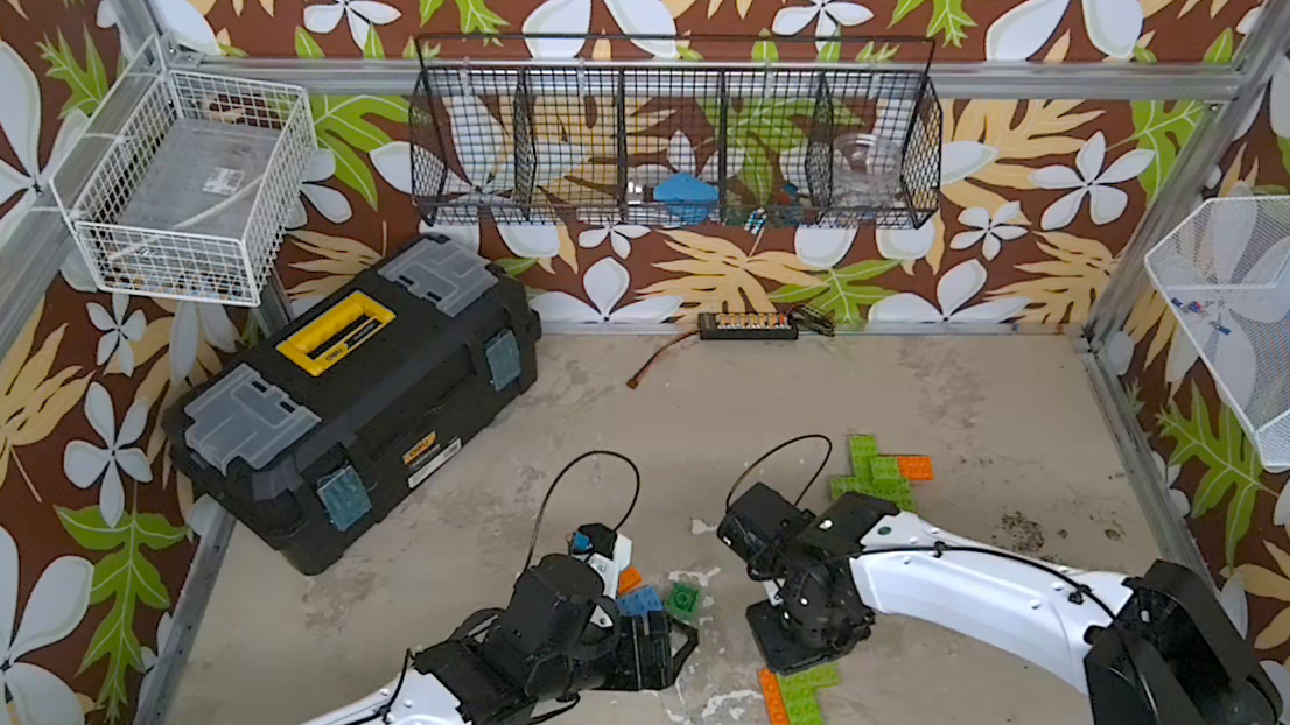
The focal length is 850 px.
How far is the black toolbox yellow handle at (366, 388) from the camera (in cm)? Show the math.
Physical size ≈ 22.5 cm
Endpoints: (300, 315), (433, 461)
Apparent size = sqrt((433 - 300)^2 + (461 - 315)^2) = 197 px
Depth = focal length * physical size / apparent size = 850 * 22.5 / 197 = 97.1 cm
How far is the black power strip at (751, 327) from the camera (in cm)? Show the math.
Physical size ≈ 14.8 cm
Endpoints: (699, 327), (803, 327)
Apparent size = 803 - 699 = 104 px
Depth = focal length * physical size / apparent size = 850 * 14.8 / 104 = 121.0 cm
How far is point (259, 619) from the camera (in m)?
0.959
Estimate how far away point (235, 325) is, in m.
1.146
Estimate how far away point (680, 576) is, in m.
0.987
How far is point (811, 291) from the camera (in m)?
1.227
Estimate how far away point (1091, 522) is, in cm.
103.4
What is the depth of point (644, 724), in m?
0.882
